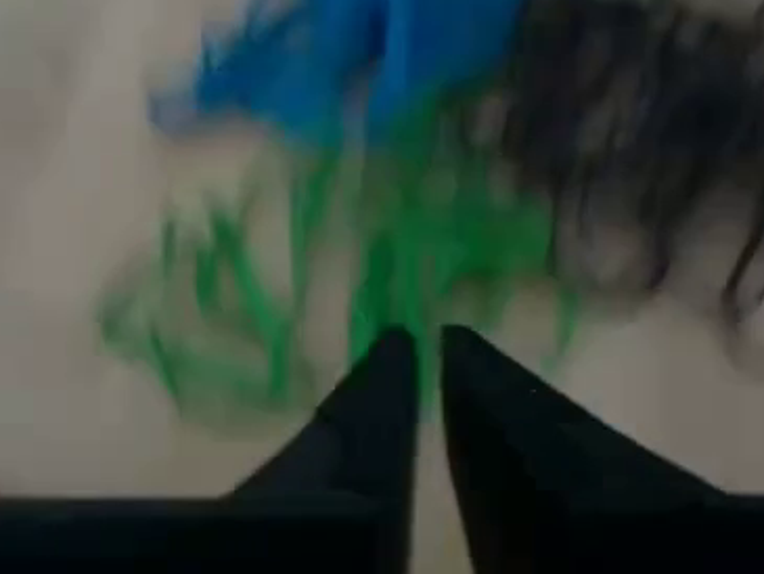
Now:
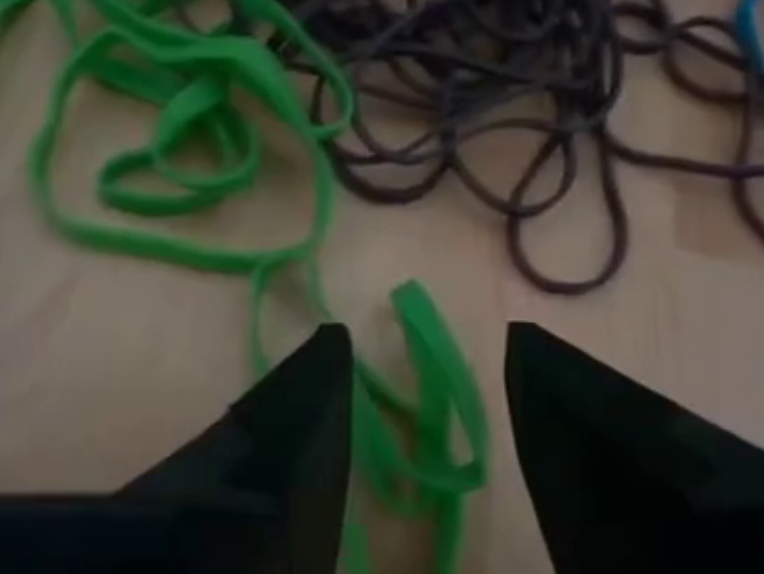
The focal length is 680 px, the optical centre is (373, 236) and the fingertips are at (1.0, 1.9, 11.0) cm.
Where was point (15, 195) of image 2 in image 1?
[341, 345]
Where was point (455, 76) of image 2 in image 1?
[660, 194]
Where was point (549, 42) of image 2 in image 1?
[739, 151]
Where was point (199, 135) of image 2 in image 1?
[466, 275]
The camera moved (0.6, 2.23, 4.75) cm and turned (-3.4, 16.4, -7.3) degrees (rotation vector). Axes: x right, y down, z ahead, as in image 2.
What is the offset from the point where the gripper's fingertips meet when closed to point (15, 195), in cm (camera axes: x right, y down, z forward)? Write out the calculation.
Match in image 1: (341, 345)
Lens distortion: small
Without the rotation = (341, 345) rotated by (3.4, -16.4, 7.3) degrees = (127, 291)
Disparity in x = 127 - 15 = 112 px
Pixels from centre = 127 - 373 = -246 px
Depth = (focal length * move right - pixels from centre * move ahead) / disparity = (680 * 0.6 - (-246) * 4.75) / 112 = (408 - (-1168.5)) / 112 = 1576.5 / 112 = 14.1 cm
Right of the camera = (x - centre x) * depth / focal length = (15 - 373) * 14.1 / 680 = -7.4 cm
Down from the camera = (y - centre y) * depth / focal length = (195 - 236) * 14.1 / 680 = -0.9 cm
Offset = (right, down, depth) - fingertips = (-7.4, -0.9, 14.1) - (1.0, 1.9, 11.0) = (-8.4, -2.8, 3.1) cm
Between the fingers? no
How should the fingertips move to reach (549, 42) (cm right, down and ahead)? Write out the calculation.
Match in image 1: (739, 151)
Lens distortion: small
Without the rotation = (739, 151) rotated by (3.4, -16.4, 7.3) degrees = (527, 152)
Disparity in y = 152 - 42 = 110 px
Pixels from centre = 152 - 236 = -84 px
Depth = (focal length * move down - pixels from centre * move ahead) / disparity = (680 * 2.23 - (-84) * 4.75) / 110 = (1516.4 - (-399)) / 110 = 1915.4 / 110 = 17.4 cm
Right of the camera = (x - centre x) * depth / focal length = (549 - 373) * 17.4 / 680 = 4.5 cm
Down from the camera = (y - centre y) * depth / focal length = (42 - 236) * 17.4 / 680 = -5.0 cm
Offset = (right, down, depth) - fingertips = (4.5, -5.0, 17.4) - (1.0, 1.9, 11.0) = (3.5, -6.9, 6.4) cm
Between the fingers? no
